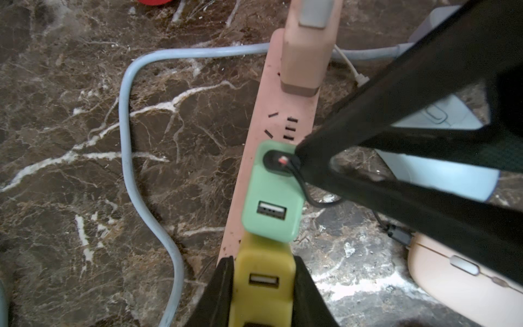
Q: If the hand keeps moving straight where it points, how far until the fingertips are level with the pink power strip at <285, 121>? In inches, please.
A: 2.6 in
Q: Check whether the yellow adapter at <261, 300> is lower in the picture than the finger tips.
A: Yes
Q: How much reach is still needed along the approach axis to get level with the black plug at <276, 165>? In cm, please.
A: 0.7 cm
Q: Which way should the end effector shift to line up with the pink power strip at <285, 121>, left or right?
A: Right
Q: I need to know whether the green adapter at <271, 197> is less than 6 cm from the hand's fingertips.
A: Yes
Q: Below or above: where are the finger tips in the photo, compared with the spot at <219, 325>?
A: Above
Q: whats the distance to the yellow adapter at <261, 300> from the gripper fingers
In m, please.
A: 0.022 m
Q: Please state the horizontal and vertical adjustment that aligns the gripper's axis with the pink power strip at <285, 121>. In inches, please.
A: 0.8 in right, 2.1 in up
